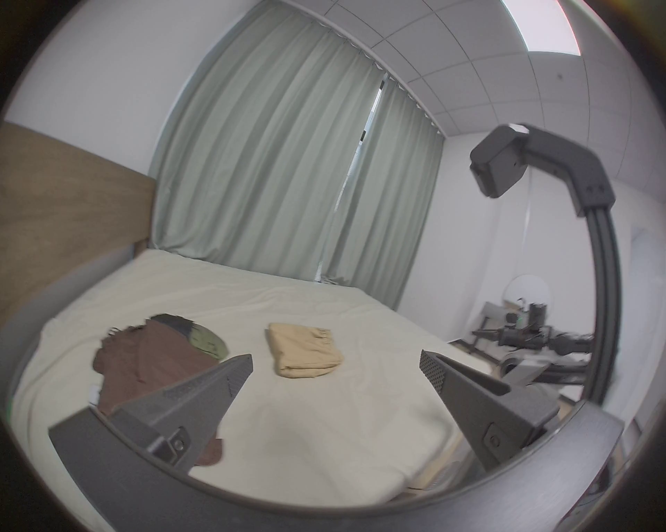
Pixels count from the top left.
Out of pixel [291, 105] and pixel [212, 276], which one is the farther away?
1) pixel [212, 276] 2) pixel [291, 105]
Answer:
2
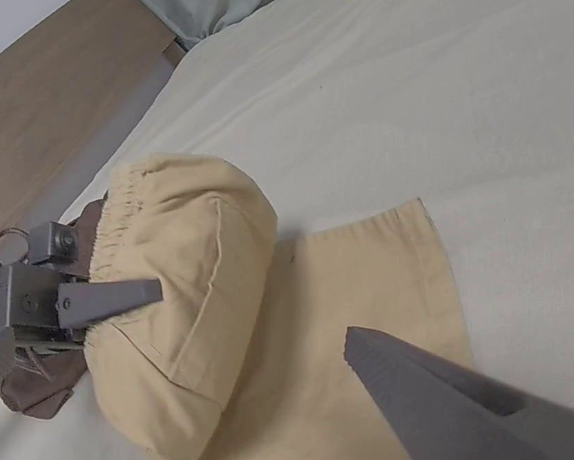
Out of pixel [138, 284] and pixel [233, 53], which one is the farther away?
1) pixel [138, 284] 2) pixel [233, 53]
Answer:
2
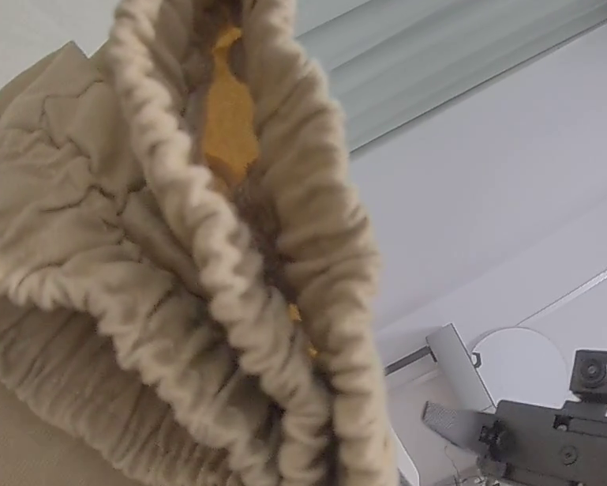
Out of pixel [500, 456] and pixel [429, 58], which one is the farther away?
1) pixel [429, 58] 2) pixel [500, 456]
Answer:
1
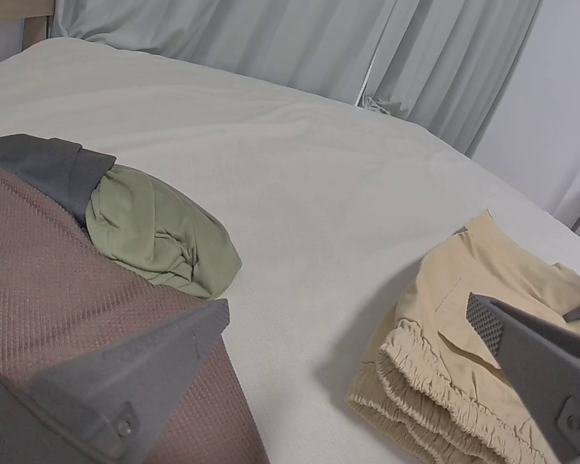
Out of pixel [323, 233] and pixel [344, 57], which one is the farther away?
1) pixel [323, 233] 2) pixel [344, 57]
Answer:
2
